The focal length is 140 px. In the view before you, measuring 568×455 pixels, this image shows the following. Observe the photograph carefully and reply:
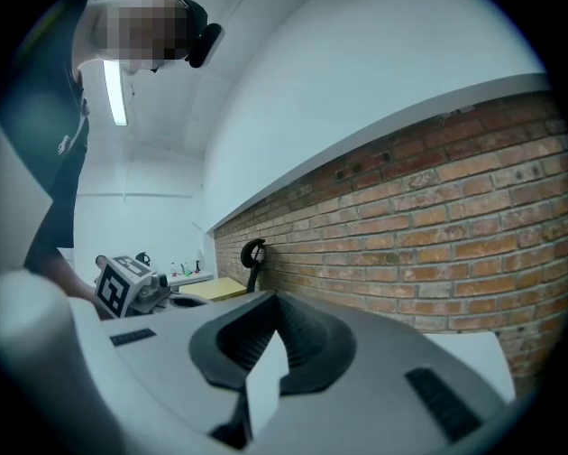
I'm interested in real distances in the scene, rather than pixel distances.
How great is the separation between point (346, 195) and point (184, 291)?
4.897ft

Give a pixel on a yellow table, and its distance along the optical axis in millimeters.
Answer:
(213, 288), 1144 millimeters

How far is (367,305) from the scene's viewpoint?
42.8 cm

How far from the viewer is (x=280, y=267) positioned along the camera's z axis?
0.799 m

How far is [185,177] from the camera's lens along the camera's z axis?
1.930 meters

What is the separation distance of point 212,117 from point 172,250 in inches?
82.25

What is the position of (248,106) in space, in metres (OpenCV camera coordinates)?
(-0.278, -0.953, 0.841)

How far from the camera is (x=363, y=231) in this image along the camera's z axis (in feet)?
1.482

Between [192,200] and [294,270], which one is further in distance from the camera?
[192,200]

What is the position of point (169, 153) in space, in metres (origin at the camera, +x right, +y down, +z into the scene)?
(-2.003, -1.281, 1.778)

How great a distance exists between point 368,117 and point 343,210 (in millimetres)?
331

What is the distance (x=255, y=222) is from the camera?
101.4 cm

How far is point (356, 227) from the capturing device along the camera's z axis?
1.550ft

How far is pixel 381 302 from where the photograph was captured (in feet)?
1.277

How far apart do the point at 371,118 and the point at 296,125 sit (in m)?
0.309

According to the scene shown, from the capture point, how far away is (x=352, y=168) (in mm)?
469

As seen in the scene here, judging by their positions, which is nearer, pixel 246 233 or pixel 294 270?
pixel 294 270

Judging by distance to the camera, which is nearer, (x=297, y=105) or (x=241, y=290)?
(x=297, y=105)
